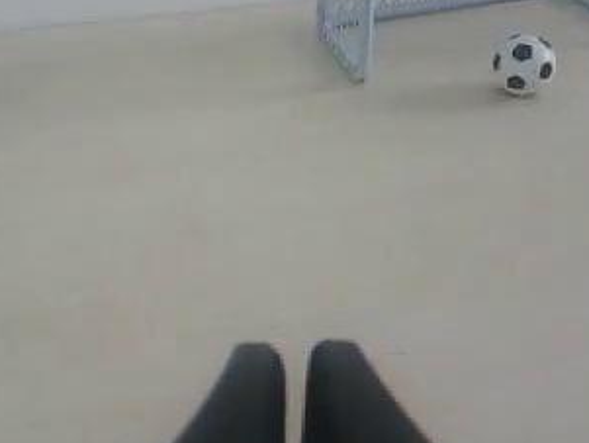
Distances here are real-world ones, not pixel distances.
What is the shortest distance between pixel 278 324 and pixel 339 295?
32 millimetres

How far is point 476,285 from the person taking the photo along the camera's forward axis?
0.418m

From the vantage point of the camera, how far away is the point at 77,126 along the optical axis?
0.540 meters

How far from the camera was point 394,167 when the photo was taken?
1.635 ft

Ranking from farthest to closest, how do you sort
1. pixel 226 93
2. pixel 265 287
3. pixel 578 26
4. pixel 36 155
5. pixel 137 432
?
pixel 578 26
pixel 226 93
pixel 36 155
pixel 265 287
pixel 137 432

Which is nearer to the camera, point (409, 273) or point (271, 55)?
point (409, 273)

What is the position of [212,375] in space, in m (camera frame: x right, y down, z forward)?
(-0.032, 0.060, 0.376)

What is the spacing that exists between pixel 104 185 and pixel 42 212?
0.036 meters

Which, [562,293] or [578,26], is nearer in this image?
[562,293]

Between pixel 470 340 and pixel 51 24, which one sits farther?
pixel 51 24

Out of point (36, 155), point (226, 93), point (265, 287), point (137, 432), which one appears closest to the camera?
point (137, 432)

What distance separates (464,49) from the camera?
0.613m

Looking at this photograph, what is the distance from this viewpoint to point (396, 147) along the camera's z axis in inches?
20.27

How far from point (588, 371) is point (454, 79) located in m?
0.249

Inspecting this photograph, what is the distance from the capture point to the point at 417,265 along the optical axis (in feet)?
1.413

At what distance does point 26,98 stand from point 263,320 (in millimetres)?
247

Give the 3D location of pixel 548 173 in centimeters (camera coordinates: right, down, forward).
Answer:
(12.9, -2.4, 49.0)

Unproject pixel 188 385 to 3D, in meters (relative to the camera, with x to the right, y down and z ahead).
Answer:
(-0.041, 0.063, 0.373)

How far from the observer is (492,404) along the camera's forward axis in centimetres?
36.1

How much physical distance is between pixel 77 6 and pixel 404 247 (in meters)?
0.331

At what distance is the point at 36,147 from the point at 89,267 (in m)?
0.117

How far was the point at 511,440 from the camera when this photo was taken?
34.8 centimetres

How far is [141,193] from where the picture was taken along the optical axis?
0.483 m
